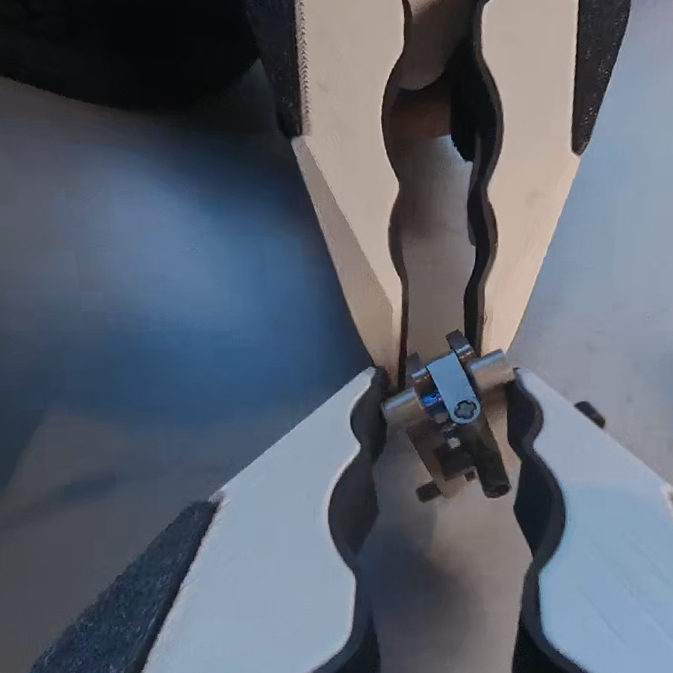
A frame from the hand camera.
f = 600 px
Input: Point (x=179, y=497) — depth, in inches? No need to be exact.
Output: 7 in
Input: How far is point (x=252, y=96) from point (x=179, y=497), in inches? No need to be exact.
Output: 7 in
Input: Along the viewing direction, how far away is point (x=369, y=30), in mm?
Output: 152 mm
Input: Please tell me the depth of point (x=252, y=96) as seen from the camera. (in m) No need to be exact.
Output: 0.29 m
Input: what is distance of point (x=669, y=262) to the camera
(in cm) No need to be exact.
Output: 22 cm
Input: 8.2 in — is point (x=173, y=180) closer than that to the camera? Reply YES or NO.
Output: NO
